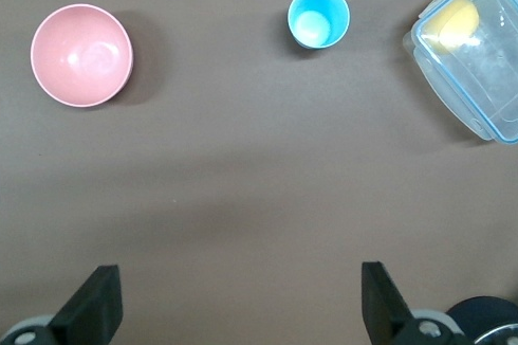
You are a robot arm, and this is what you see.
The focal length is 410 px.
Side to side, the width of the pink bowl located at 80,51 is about 13.0 centimeters.
